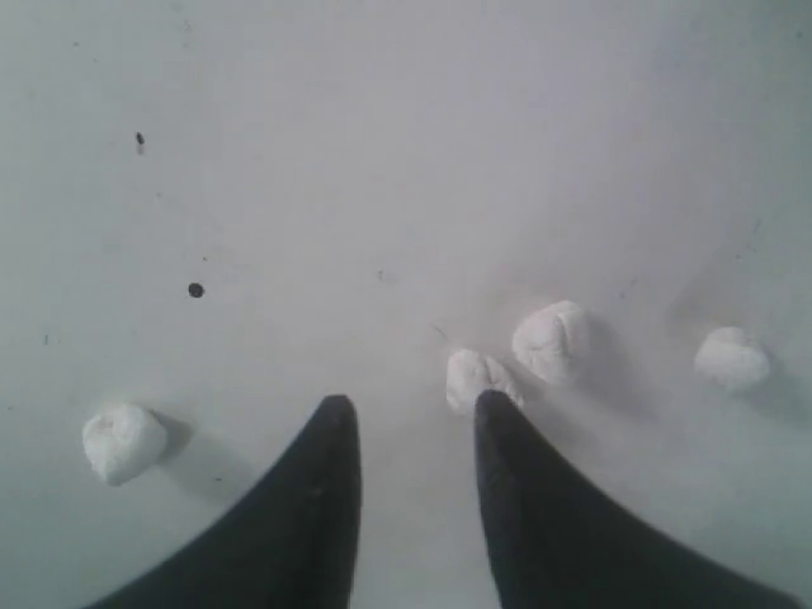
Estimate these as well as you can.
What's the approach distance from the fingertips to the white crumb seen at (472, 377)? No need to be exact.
About 6 centimetres
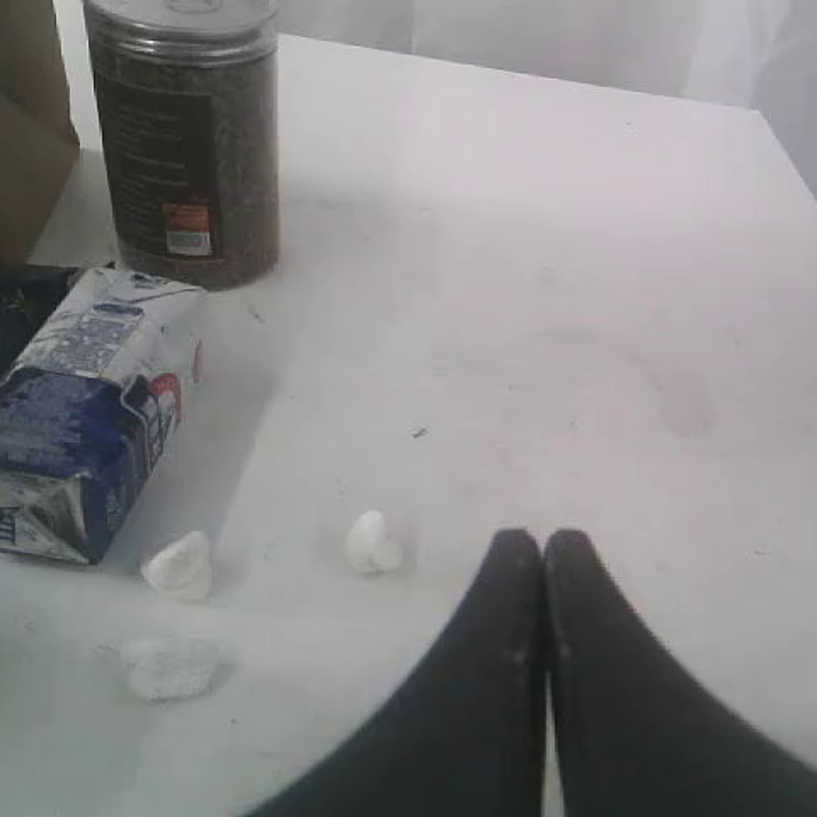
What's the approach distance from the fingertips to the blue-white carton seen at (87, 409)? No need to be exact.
About 14 centimetres
